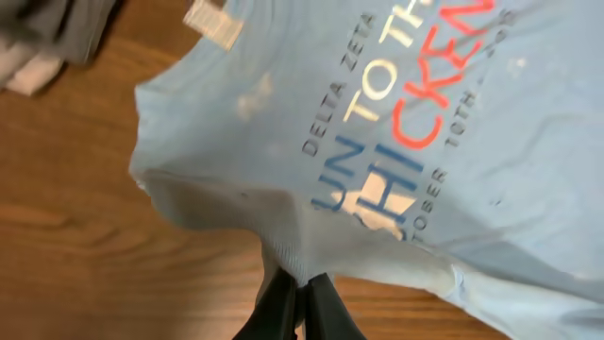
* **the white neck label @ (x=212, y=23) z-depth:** 276 millimeters
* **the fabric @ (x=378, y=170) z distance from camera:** 305 millimeters
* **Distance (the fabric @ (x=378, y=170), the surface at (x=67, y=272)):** 297 millimeters
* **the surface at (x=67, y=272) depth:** 263 millimeters
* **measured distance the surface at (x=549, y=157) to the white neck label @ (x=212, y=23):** 379 millimeters
